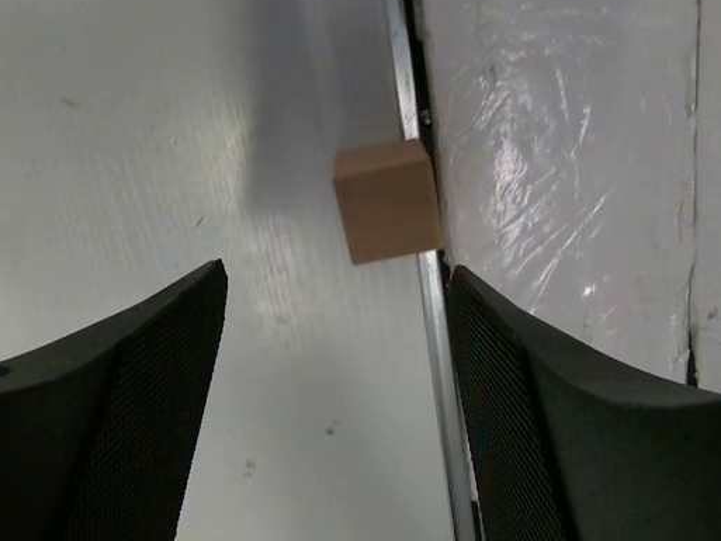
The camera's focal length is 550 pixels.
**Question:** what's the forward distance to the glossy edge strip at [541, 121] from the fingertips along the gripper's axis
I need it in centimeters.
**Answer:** 5.9 cm

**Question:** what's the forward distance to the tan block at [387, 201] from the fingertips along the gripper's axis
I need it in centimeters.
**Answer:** 2.6 cm

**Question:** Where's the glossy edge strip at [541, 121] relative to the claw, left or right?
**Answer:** right

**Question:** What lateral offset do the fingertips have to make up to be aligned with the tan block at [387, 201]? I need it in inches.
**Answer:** 0.6 in to the right

